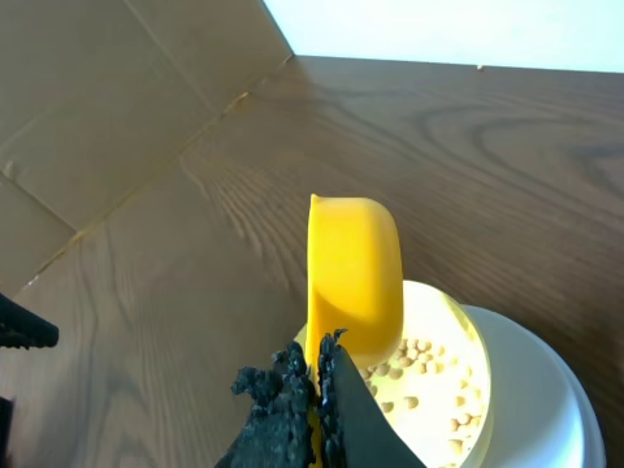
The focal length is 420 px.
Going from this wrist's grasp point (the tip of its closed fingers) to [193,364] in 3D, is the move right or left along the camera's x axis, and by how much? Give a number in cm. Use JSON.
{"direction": "left", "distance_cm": 11.6}

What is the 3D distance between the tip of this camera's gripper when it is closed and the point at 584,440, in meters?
0.17

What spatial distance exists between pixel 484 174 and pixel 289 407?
364 mm

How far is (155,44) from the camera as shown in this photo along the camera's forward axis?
0.79 m

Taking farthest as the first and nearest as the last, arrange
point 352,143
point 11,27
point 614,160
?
point 11,27 > point 352,143 > point 614,160

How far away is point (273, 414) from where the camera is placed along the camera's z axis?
67mm

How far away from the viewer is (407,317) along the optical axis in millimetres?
253

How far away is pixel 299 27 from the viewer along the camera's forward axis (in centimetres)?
81.3

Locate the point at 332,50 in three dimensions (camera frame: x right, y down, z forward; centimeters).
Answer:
(3.7, -33.8, 77.3)

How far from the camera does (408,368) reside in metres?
0.24

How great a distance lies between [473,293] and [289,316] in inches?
6.52

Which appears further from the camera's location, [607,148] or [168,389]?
[168,389]

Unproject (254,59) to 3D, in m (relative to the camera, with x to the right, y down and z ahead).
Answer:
(-0.123, -0.370, 0.886)

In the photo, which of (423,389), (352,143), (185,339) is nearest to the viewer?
(423,389)

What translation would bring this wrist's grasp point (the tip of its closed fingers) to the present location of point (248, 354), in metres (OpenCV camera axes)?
(-0.055, 0.077, 0.293)

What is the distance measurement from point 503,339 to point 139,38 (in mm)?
809

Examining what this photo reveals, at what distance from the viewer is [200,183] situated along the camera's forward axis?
714 millimetres

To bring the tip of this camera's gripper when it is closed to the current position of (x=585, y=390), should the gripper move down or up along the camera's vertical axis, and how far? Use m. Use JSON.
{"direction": "down", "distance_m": 0.052}

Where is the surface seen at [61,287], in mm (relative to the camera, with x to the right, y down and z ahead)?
(-447, 96, 736)

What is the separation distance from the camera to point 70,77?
2.445 feet

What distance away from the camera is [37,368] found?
0.58 m

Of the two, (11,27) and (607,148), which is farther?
(11,27)

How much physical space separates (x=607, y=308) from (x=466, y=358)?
0.365 feet

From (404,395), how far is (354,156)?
13.41 inches

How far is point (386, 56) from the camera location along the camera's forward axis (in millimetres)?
651

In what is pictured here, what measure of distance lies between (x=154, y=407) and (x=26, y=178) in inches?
23.37

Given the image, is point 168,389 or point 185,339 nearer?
point 168,389
